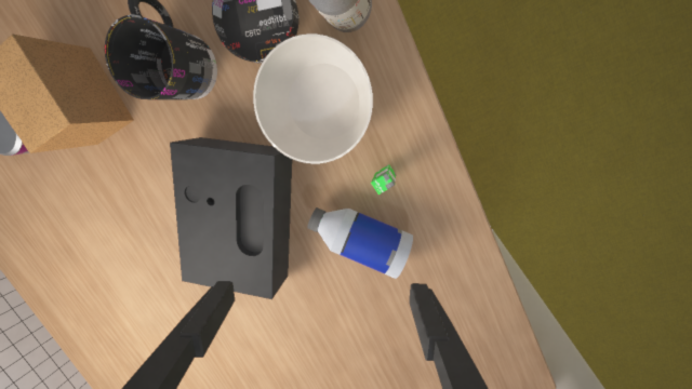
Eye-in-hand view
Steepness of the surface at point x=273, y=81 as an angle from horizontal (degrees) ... 69
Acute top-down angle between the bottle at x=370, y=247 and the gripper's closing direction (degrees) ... 20
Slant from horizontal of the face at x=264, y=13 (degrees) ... 0
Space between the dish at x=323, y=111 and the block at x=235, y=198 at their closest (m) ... 0.007
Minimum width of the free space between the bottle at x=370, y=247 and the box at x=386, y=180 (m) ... 0.041
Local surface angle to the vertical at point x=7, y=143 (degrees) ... 90
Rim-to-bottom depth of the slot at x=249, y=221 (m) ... 0.011
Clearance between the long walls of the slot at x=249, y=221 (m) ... 0.038
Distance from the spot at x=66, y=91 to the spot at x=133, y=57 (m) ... 0.092
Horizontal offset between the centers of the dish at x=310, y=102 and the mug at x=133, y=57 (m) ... 0.189
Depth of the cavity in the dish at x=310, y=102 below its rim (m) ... 0.053
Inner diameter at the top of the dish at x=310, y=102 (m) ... 0.130
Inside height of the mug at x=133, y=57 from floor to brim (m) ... 0.077
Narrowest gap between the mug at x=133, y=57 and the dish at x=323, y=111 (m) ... 0.080
